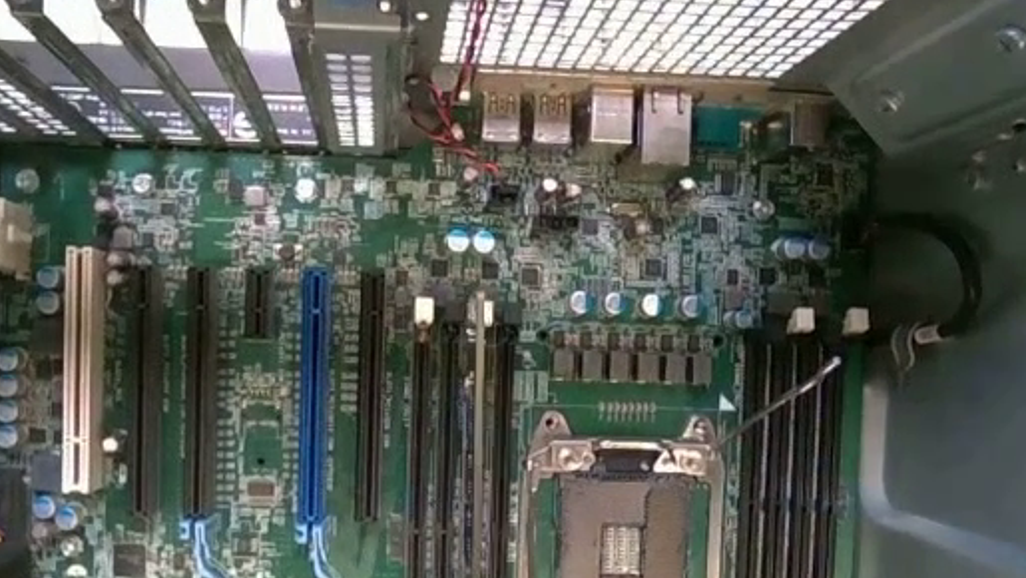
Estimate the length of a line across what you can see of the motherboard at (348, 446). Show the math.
True span ≈ 32.1 cm
Opposite edges: (0, 467), (857, 417)
Apparent span = √((857 − 0)² + (467 − 417)²) = 858 px
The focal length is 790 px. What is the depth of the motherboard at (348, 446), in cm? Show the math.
Distance from the camera = focal length × true span / apparent span = 790 × 32.1 / 858 = 29.6 cm
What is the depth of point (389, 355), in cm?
28.9
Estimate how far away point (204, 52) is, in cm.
19.7
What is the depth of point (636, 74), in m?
0.252
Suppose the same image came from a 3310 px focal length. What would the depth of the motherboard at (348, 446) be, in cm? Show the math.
Distance from the camera = focal length × true span / apparent span = 3310 × 32.1 / 858 = 123.8 cm
